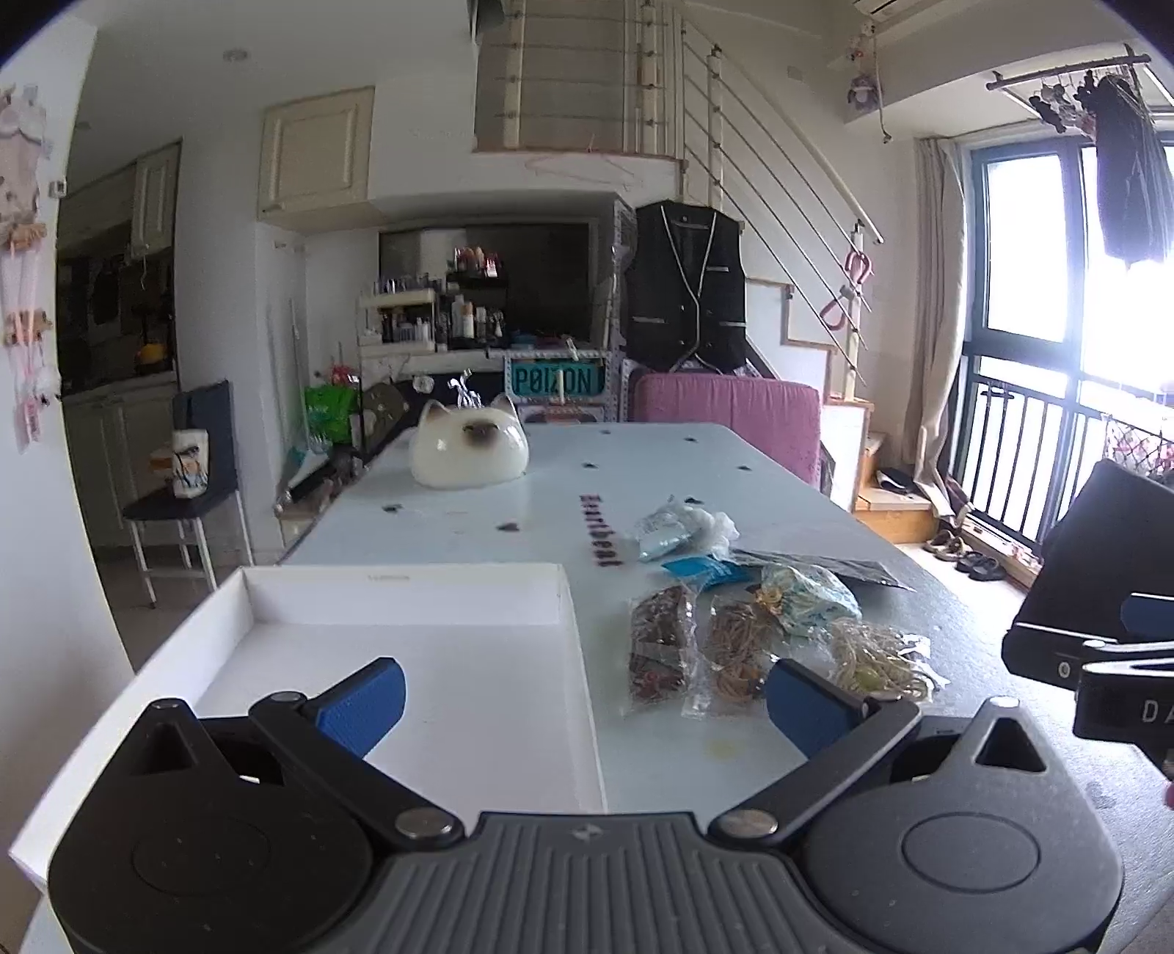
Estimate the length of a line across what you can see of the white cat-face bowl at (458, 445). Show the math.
True size ≈ 16.7 cm
Edge pixels: (410, 447), (525, 437)
Apparent size = √((525 − 410)² + (447 − 437)²) = 115 px
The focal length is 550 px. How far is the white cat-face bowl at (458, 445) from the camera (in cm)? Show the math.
Distance = focal length × true size ÷ apparent size = 550 × 16.7 ÷ 115 = 79.9 cm
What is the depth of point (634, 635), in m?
0.396
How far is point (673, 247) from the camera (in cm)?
179.7
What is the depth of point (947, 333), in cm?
224.2
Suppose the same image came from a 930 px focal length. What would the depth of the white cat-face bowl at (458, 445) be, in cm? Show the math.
Distance = focal length × true size ÷ apparent size = 930 × 16.7 ÷ 115 = 135.1 cm
